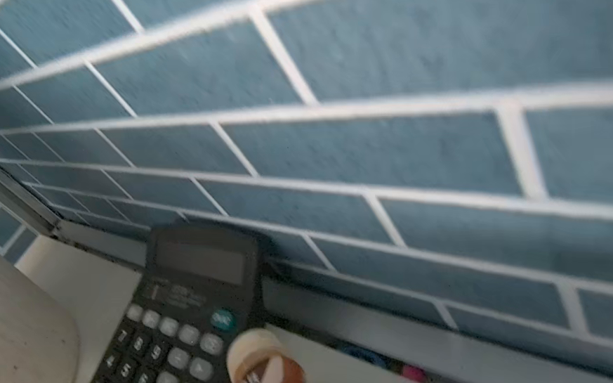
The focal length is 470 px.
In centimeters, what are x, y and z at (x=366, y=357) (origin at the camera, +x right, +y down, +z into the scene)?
(3.2, 8.7, 26.9)

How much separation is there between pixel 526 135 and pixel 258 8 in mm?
82

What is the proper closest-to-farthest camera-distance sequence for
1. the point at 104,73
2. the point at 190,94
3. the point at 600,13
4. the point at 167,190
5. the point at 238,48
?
the point at 600,13 → the point at 238,48 → the point at 190,94 → the point at 104,73 → the point at 167,190

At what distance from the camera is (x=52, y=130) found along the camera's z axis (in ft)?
1.138

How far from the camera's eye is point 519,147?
13.6cm

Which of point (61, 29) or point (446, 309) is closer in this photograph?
point (61, 29)

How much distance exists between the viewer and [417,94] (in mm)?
139

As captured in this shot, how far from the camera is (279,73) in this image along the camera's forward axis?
161 millimetres

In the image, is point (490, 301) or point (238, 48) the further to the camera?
point (490, 301)

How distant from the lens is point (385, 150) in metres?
0.167

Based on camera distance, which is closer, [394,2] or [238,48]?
[394,2]

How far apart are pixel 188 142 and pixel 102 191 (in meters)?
0.212

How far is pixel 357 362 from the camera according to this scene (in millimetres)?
248

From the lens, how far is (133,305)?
1.077 feet

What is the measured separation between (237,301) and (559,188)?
0.617ft

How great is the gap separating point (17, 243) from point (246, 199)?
48.6 centimetres

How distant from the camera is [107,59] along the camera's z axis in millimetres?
216

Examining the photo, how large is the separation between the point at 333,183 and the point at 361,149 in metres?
0.033

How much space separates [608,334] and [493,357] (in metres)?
0.058

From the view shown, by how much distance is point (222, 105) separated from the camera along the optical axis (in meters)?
0.196

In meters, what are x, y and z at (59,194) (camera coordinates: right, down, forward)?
(-0.280, 0.004, 0.514)

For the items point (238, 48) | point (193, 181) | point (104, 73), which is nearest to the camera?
point (238, 48)

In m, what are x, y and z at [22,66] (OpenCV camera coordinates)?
(-0.172, -0.070, 0.274)
